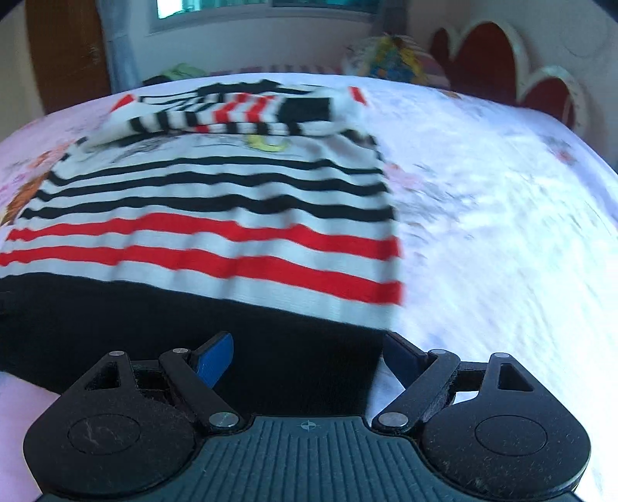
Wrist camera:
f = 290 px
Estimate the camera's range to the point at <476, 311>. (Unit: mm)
~180 mm
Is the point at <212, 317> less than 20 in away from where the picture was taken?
yes
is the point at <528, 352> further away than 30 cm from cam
no
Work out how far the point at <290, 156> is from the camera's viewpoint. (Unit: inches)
~11.6 in
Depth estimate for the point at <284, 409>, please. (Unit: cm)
~13.6 cm
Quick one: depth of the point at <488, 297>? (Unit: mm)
~188 mm
